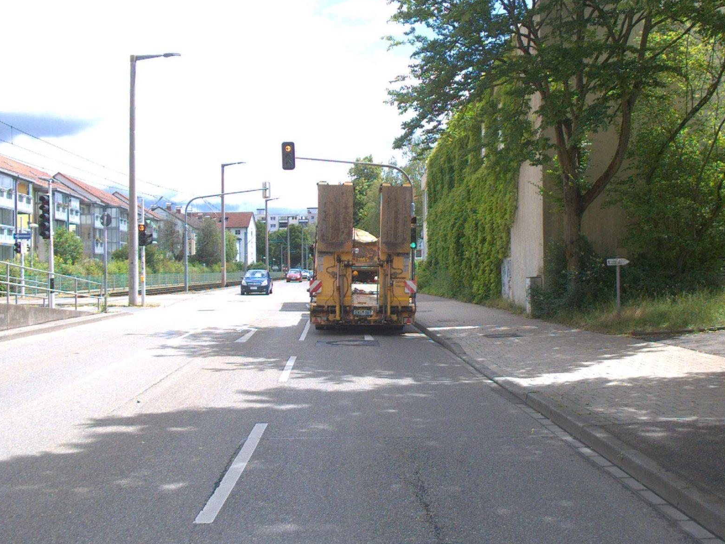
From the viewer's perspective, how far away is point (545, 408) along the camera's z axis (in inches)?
327

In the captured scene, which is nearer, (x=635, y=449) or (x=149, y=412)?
(x=635, y=449)

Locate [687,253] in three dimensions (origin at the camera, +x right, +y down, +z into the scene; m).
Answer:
(8.10, -0.44, 18.38)

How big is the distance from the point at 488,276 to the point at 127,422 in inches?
845

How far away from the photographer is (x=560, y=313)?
18.9 metres

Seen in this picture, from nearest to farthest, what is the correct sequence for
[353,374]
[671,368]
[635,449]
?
[635,449] < [671,368] < [353,374]

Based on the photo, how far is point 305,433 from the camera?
23.8 ft

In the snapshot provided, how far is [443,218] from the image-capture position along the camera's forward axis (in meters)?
41.8

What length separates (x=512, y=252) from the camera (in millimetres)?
25063

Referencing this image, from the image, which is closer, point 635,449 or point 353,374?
point 635,449

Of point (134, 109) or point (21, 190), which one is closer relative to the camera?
point (134, 109)

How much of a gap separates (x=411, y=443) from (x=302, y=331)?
1249 cm

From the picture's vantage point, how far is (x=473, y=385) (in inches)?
407

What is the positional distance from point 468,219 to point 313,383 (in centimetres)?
2338

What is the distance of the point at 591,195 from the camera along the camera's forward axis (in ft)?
62.6

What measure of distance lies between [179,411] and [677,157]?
14.6 m

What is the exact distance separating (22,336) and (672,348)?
42.8 ft

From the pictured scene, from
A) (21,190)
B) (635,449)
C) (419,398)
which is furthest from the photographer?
(21,190)

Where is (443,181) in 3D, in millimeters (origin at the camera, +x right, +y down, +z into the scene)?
(4700, -5012, 43415)

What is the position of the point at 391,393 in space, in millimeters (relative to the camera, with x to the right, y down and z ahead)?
(370, 1487, 9575)

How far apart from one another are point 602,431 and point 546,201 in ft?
48.0

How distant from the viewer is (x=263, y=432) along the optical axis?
721 cm

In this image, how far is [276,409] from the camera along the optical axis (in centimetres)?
840
